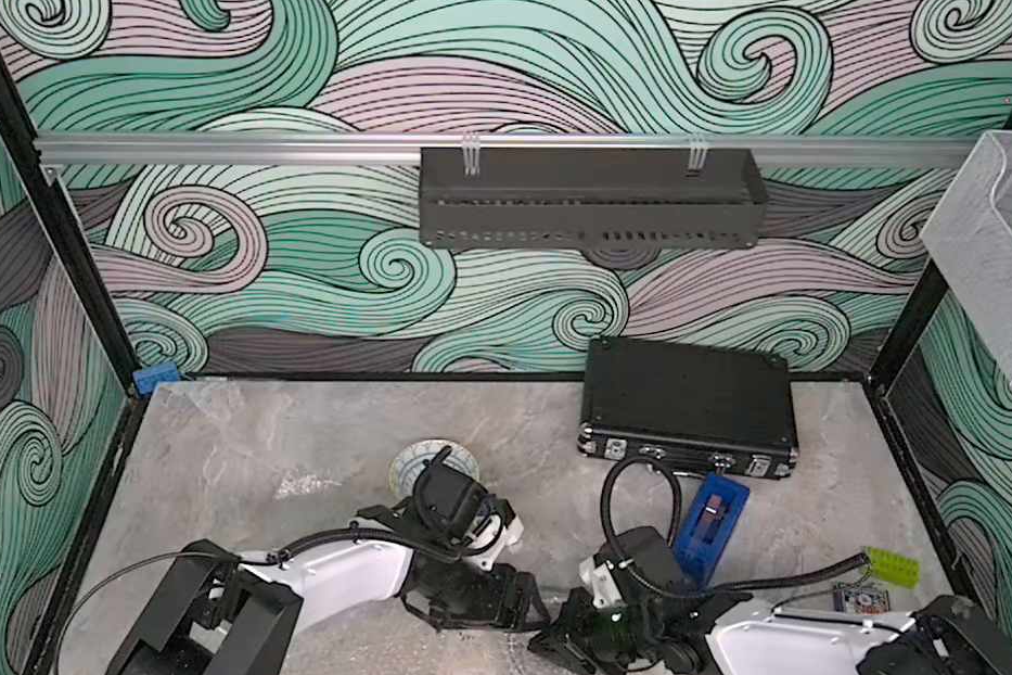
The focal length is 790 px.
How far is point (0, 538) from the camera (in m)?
0.95
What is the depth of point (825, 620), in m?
0.58
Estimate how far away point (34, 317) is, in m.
1.02
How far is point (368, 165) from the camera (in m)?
1.01
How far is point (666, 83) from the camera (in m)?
0.93
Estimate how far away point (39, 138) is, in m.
0.97
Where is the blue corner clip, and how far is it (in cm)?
(145, 381), 124.4 cm
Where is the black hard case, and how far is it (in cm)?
(635, 393), 116.2 cm
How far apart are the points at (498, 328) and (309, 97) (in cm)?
43.1
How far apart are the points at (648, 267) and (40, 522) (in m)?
0.90
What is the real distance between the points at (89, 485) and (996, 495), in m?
1.25
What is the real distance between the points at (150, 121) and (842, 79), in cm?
83.4
